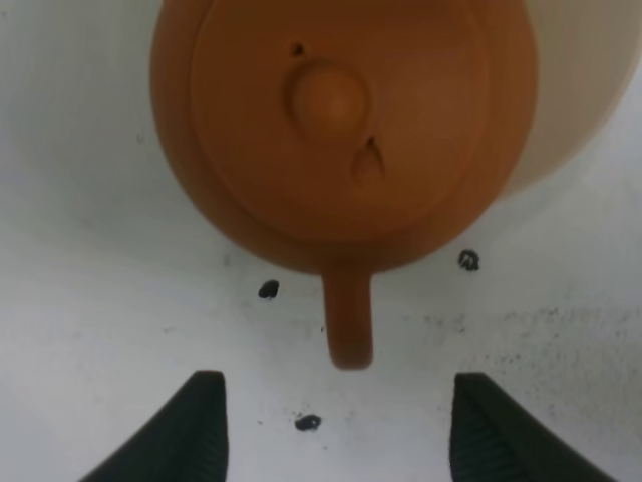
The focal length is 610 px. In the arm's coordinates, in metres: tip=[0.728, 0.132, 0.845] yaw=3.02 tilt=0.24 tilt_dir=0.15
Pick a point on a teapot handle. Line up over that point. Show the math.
Teapot handle: pixel (348, 321)
Spot straight below the gripper: (360, 334)
Offset right in the picture ≈ -0.002 m
Offset up in the picture ≈ 0.003 m
Picture right, in the arm's axes = (cos(yaw), sin(yaw)) = (cos(3.02), sin(3.02)) = (-0.993, 0.121)
Picture up, in the arm's axes = (-sin(yaw), cos(yaw)) = (-0.121, -0.993)
Move = offset right * picture right + offset up * picture up = -0.002 * (-0.993, 0.121) + 0.003 * (-0.121, -0.993) = (0.002, -0.003) m
Goal = tip + move = (0.728, 0.132) + (0.002, -0.003) = (0.730, 0.129) m
Distance to move = sqrt(0.002^2 + (-0.003)^2) = 0.004 m
Lined up already (within 0.02 m)? 0.004 < 0.02, so yes
